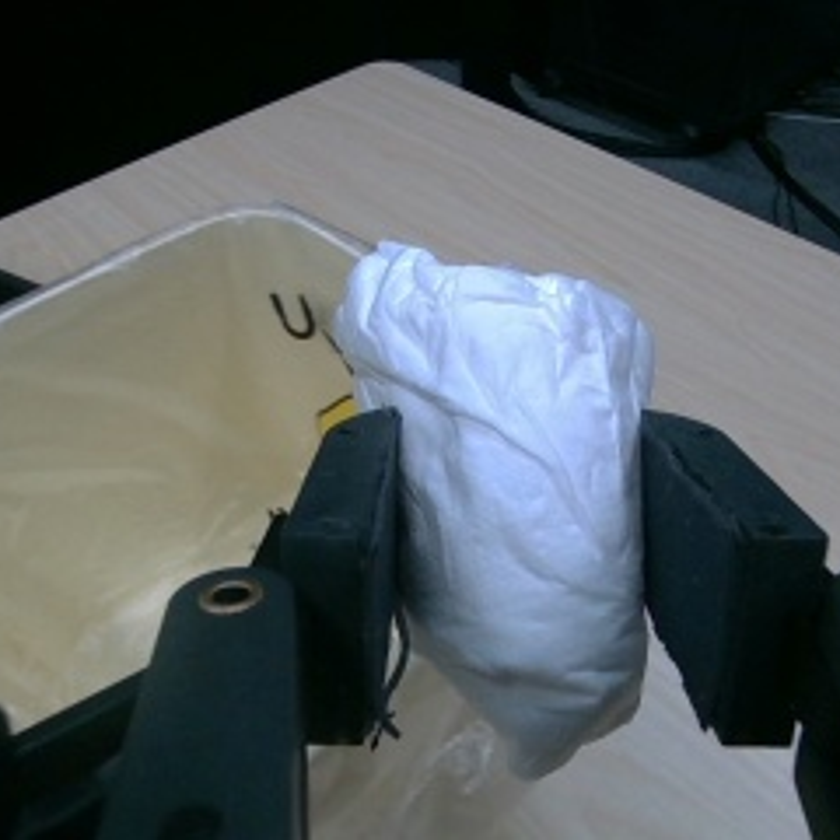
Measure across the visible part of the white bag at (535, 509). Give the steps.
Actual size ≈ 6.4 cm
Opposite edges: (474, 266), (594, 738)
Size in pixels = √((594 − 474)² + (738 − 266)²) = 487 px
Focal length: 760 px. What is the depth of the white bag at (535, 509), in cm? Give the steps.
Distance = focal length × actual size / size in pixels = 760 × 6.4 / 487 = 10.0 cm
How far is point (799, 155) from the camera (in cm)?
174.6
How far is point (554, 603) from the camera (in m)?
0.091
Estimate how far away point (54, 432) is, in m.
0.243
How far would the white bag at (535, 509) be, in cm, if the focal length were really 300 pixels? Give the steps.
Distance = focal length × actual size / size in pixels = 300 × 6.4 / 487 = 3.9 cm
